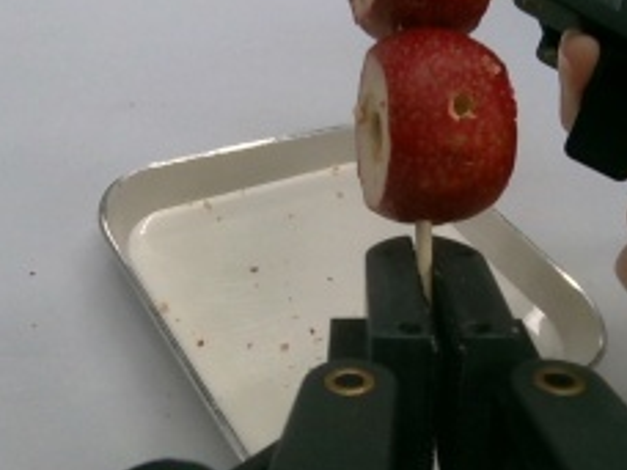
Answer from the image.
- Depth of the small metal tray at pixel <191, 185> from the viewer, in meters?
= 0.24
- Depth of the thin wooden skewer at pixel <422, 251> from the viewer, in meters?
= 0.09
- Depth of pixel <185, 64> from the viewer, in meters?
= 0.33
- Depth of pixel <463, 430> from the viewer, in meters?
= 0.08
- Depth of pixel <224, 416> from the viewer, in meters?
= 0.16
- Depth of pixel <485, 221> from the viewer, in meters?
= 0.26
- what is distance between the small metal tray at pixel <191, 185> and pixel <298, 226>
Give it in meters.
= 0.05
